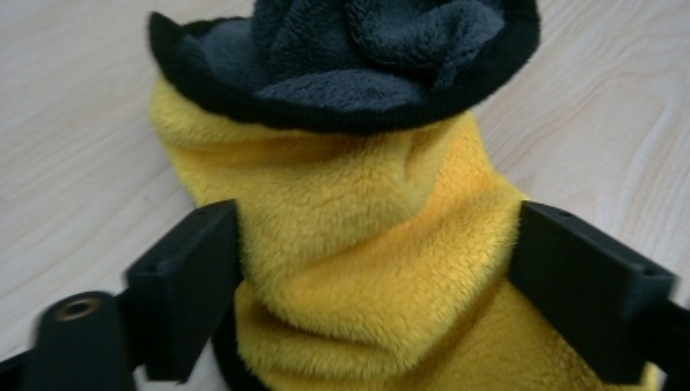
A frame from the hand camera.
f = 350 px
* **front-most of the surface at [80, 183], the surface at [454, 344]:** The surface at [454, 344].
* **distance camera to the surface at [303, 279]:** 0.09 meters.
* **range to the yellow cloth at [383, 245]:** 0.09 meters.
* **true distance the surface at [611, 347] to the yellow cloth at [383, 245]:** 0.05 meters.
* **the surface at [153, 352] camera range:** 0.06 meters.
